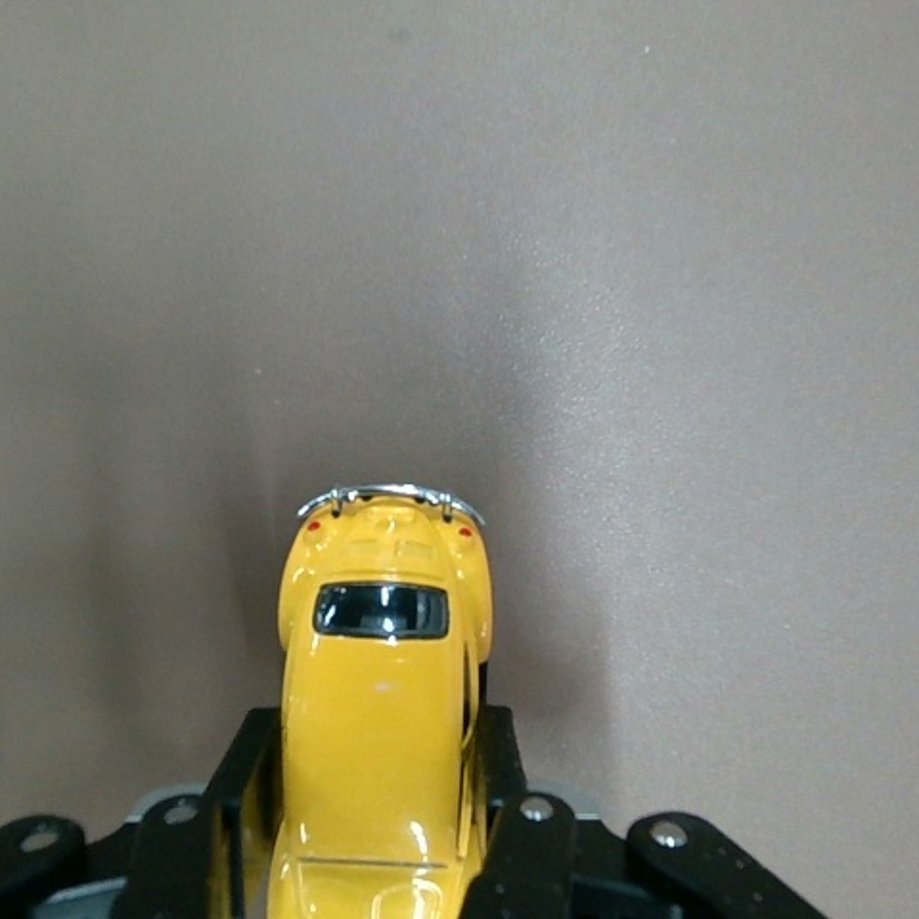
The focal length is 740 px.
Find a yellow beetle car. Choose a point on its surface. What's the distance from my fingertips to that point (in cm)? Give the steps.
Where the fingertips would meet: at (376, 748), depth: about 16.4 cm
Yellow beetle car: at (385, 613), depth: about 13.8 cm
Ahead = object depth - fingertip depth = 13.8 - 16.4 = -2.6 cm
Right of the fingertips: about 0.3 cm
Down from the fingertips: about -3.5 cm
Straight-line distance = sqrt(ahead^2 + right^2 + down^2) = sqrt((-2.6)^2 + 0.3^2 + (-3.5)^2) = 4.4 cm
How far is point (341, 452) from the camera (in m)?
0.17
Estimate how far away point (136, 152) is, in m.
0.17
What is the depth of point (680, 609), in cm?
16.6
